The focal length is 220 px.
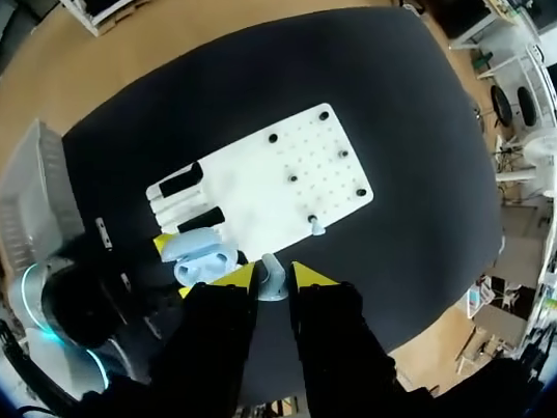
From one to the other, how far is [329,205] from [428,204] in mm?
190

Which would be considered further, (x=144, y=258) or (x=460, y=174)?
(x=460, y=174)

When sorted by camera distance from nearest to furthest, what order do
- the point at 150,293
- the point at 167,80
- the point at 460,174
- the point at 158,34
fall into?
the point at 167,80 < the point at 150,293 < the point at 460,174 < the point at 158,34

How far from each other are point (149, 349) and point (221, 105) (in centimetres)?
44.8

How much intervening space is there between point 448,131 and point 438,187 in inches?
4.69

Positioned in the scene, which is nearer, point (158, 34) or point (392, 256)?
point (392, 256)

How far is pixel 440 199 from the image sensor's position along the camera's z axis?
1.042 feet

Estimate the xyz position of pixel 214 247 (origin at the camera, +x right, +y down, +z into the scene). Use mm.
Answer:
(-46, 28, 153)

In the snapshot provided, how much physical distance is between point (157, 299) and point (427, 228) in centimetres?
46.6

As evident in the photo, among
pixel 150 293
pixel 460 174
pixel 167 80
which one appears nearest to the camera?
pixel 167 80

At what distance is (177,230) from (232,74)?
244 mm

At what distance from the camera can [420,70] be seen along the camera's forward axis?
300mm

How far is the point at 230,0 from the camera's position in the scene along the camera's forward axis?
0.882 metres

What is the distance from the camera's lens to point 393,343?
1.100 ft

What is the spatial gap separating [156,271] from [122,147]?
0.200 metres

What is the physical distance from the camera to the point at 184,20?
0.857 metres

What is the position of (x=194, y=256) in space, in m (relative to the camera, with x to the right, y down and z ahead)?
(-0.062, 0.037, 0.154)

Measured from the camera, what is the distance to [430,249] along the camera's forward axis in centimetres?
32.3

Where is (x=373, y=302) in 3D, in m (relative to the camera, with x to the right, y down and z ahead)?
(0.158, 0.161, 0.322)

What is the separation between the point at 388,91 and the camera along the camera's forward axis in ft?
0.977

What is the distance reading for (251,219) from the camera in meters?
0.292

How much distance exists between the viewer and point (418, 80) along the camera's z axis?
301 mm

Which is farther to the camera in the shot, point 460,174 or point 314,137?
point 460,174
